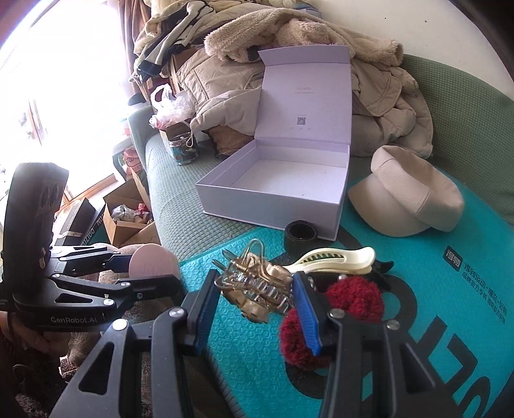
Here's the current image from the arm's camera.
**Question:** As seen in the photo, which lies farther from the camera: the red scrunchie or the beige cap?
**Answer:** the beige cap

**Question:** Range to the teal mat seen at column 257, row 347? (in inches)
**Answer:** 6.6 inches

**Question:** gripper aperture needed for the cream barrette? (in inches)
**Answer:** 0.9 inches

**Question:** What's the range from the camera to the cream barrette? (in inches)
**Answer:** 7.2 inches

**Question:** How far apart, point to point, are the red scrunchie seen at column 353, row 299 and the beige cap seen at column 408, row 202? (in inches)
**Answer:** 6.4 inches

